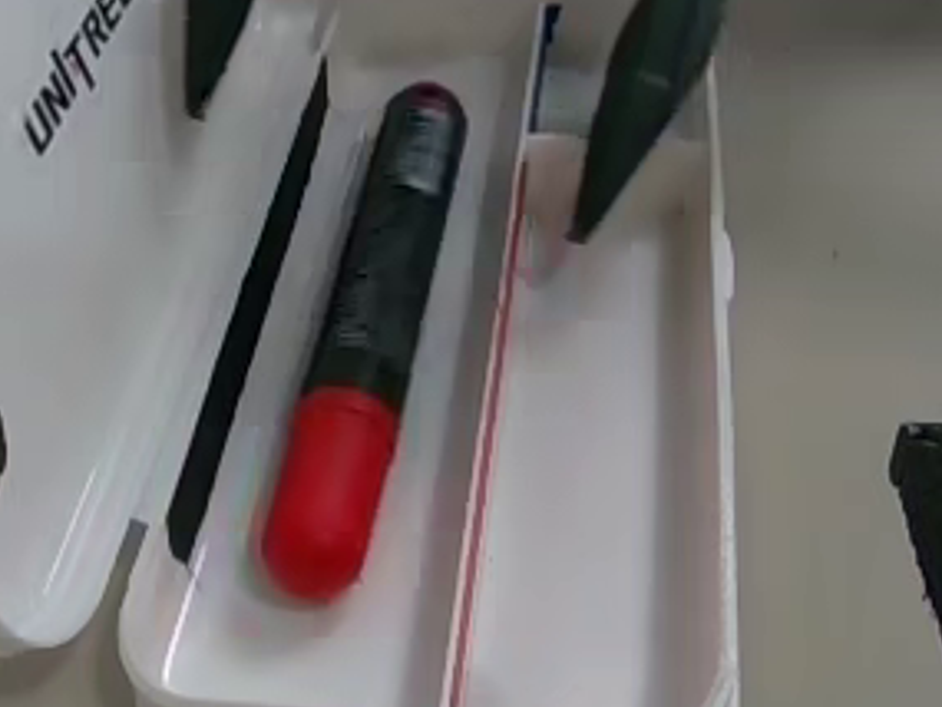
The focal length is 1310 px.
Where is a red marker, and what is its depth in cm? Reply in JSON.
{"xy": [358, 338], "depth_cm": 22.9}
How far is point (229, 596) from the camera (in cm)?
21.2
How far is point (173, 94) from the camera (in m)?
0.255
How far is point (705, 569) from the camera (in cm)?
20.1
